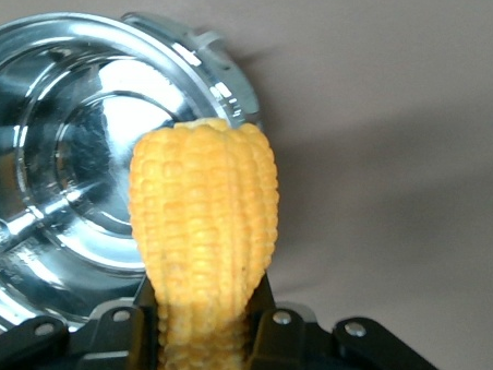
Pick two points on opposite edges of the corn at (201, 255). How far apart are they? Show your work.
Real span: about 4.1 cm
Endpoints: (141, 255), (271, 255)
Span in pixels = 271 - 141 = 130 px
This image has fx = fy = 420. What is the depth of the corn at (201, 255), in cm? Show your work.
Distance from the camera = focal length * real span / span in pixels = 420 * 4.1 / 130 = 13.2 cm
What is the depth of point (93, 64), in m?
0.341
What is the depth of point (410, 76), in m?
0.371
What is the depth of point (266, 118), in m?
0.393
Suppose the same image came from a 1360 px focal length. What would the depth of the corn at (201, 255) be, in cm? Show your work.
Distance from the camera = focal length * real span / span in pixels = 1360 * 4.1 / 130 = 42.9 cm
